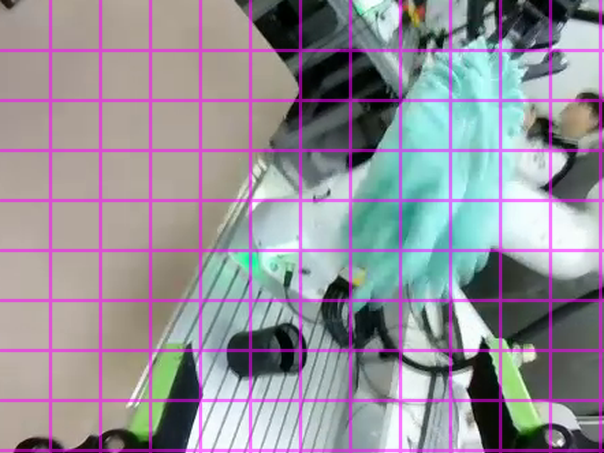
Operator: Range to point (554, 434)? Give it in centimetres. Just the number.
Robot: 9.0
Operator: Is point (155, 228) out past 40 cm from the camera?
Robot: yes
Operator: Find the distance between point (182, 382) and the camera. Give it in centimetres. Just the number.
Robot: 12.2
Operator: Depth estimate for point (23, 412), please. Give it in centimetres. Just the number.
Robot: 37.3
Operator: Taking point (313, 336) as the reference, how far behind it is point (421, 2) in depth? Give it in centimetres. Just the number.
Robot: 102.0
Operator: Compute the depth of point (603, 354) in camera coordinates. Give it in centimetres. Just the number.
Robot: 213.6
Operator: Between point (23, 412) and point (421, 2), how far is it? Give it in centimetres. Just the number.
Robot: 208.7
